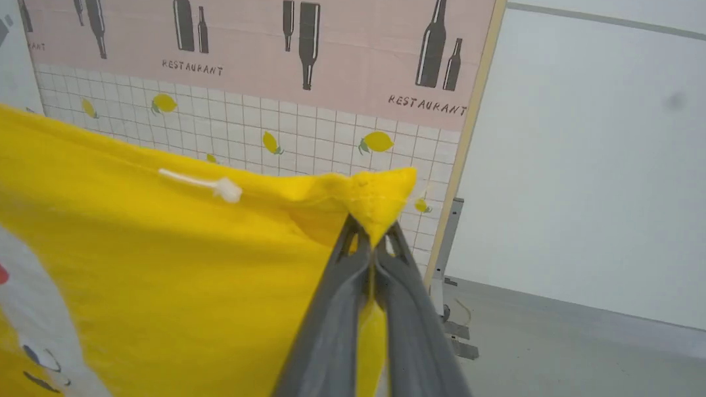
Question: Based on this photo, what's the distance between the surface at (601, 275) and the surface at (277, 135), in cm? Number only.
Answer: 103.8

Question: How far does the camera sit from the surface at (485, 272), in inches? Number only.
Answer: 41.7

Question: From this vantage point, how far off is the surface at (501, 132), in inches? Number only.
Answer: 33.4

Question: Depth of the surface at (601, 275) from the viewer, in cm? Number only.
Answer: 96.7

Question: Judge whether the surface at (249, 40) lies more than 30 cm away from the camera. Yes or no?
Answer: Yes.

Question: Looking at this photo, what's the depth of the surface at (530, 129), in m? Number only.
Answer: 0.827

